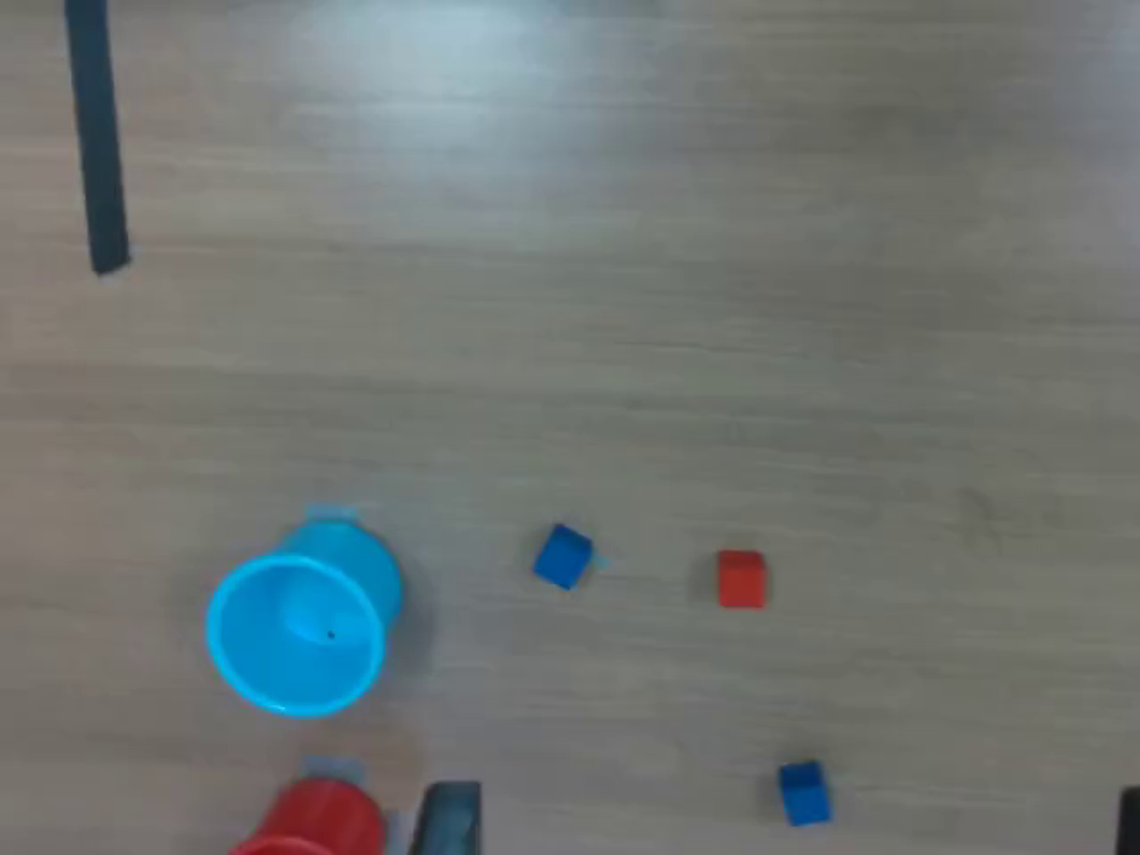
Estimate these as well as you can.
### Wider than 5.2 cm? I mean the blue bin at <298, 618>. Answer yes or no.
Yes

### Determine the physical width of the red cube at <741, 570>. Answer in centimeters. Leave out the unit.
2.6

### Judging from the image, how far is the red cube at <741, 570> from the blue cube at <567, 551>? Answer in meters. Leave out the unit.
0.100

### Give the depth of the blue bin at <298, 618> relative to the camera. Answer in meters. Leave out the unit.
0.672

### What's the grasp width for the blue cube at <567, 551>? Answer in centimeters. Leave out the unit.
2.7

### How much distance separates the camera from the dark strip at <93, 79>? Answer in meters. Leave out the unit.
0.595

